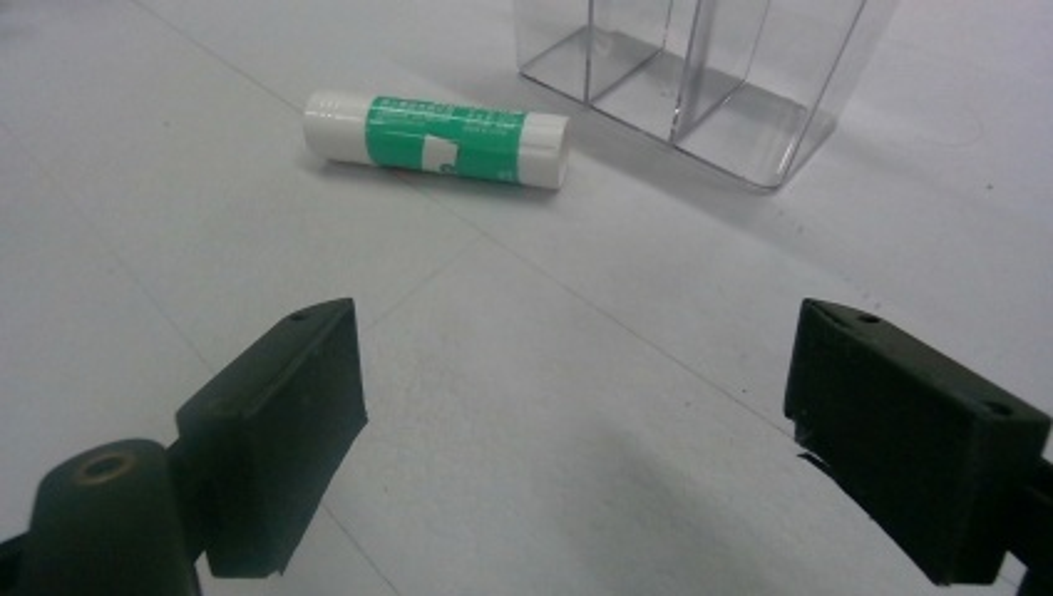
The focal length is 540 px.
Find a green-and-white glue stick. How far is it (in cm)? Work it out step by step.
Position in the image: (465, 142)
Endpoints: (303, 124), (567, 153)
Size in the image = sqrt((567 - 303)^2 + (153 - 124)^2) = 266 px
Real size: about 9.7 cm
Distance = focal length * real size / size in the image = 540 * 9.7 / 266 = 19.7 cm
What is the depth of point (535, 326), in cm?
16.6
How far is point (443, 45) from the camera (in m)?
0.26
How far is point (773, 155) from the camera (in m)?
0.19
